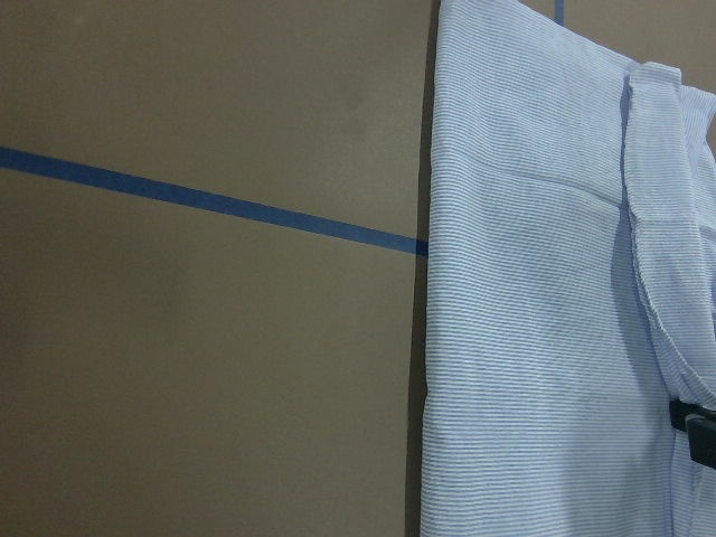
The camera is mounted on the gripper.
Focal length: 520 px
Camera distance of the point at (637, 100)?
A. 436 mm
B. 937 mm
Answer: A. 436 mm
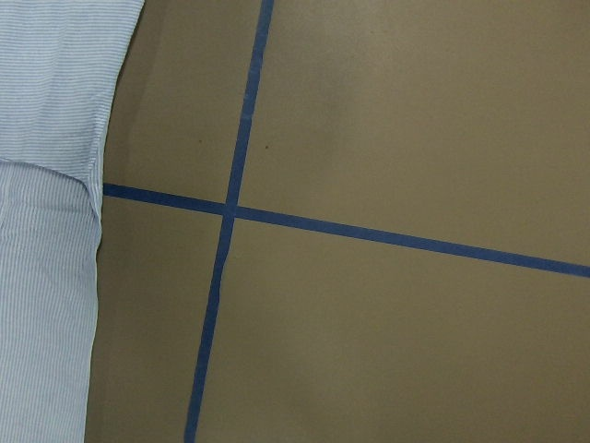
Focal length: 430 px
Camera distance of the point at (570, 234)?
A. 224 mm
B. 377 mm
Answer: B. 377 mm
